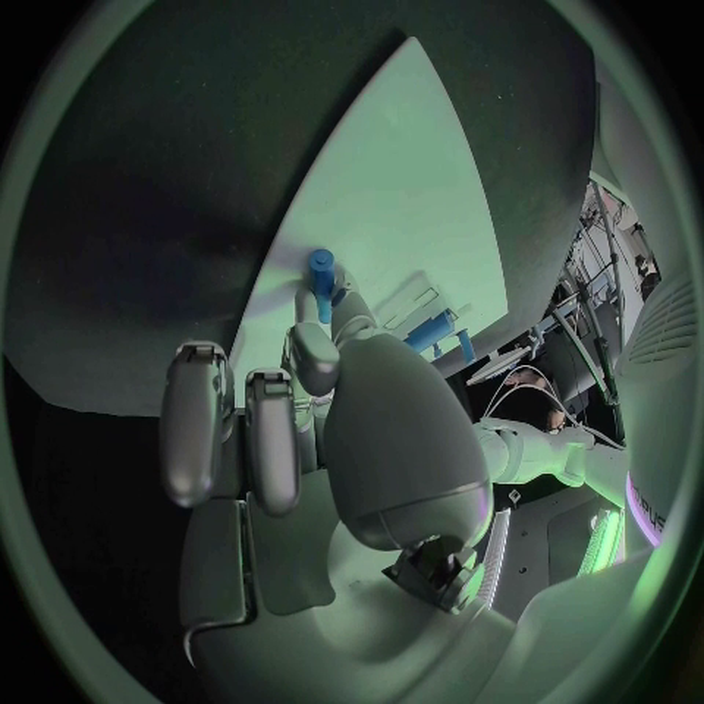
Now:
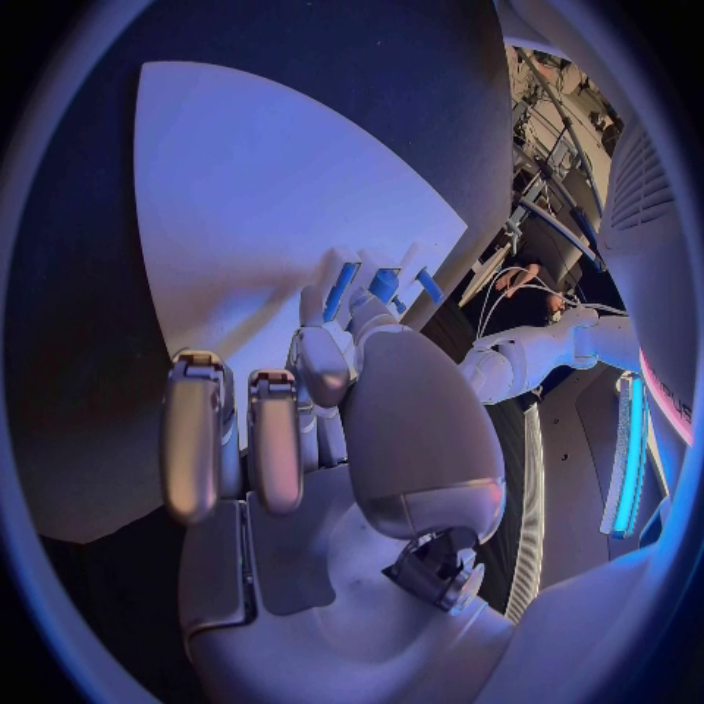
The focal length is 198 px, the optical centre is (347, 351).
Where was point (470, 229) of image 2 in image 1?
[508, 316]
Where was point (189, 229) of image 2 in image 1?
[357, 178]
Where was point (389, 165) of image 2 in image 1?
[485, 233]
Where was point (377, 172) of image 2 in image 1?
[477, 234]
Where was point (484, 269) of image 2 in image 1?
[500, 360]
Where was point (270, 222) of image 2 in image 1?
[404, 221]
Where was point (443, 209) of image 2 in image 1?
[499, 287]
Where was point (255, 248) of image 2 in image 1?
[384, 232]
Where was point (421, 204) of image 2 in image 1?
[488, 275]
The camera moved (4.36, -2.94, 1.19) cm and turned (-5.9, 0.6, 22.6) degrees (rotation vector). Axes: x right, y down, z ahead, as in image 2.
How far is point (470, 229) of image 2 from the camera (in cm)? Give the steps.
In image 1: (508, 316)
Lens distortion: too large to triangulate
Depth ≈ 30.7 cm
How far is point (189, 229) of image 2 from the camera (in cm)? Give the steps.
In image 1: (357, 178)
Lens distortion: too large to triangulate
Depth ≈ 6.2 cm
